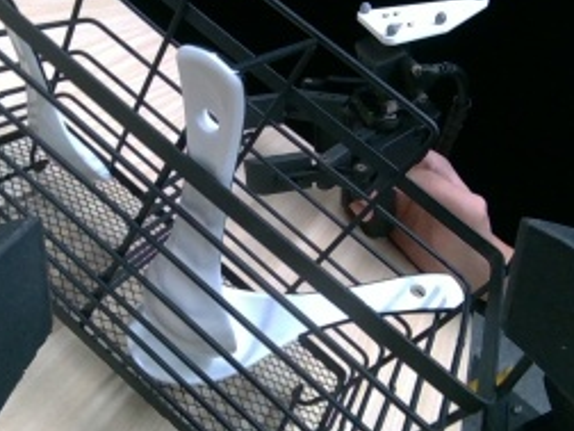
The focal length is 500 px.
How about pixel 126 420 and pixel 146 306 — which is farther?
pixel 126 420

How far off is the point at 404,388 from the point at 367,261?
96mm

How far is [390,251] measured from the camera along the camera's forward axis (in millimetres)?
396

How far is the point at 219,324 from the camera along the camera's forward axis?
16.3 centimetres

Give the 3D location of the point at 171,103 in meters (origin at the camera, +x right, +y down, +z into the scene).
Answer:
(-0.091, -0.088, 0.379)

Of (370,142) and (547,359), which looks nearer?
(547,359)

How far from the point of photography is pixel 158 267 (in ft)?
0.524

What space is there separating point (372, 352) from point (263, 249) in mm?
91

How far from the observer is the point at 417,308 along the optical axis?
20.0cm

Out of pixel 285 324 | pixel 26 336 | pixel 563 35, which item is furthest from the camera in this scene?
pixel 563 35

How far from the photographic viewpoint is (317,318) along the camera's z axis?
0.198 m

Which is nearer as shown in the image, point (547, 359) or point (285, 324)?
point (547, 359)

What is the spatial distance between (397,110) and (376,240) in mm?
114

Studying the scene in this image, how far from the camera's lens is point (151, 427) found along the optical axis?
0.208 meters

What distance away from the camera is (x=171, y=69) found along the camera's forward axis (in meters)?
0.414

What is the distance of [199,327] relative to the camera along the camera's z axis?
15.8 cm

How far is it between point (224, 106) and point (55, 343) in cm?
15.3

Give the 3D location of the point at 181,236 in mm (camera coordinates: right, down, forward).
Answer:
(-32, 6, 147)

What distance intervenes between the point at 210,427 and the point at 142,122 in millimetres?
147

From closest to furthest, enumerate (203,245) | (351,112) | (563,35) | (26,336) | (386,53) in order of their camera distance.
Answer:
(26,336) → (203,245) → (386,53) → (351,112) → (563,35)

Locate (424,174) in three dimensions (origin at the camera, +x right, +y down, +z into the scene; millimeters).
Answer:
(90, -27, 338)

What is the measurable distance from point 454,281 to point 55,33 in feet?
1.090

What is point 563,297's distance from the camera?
3.39 inches
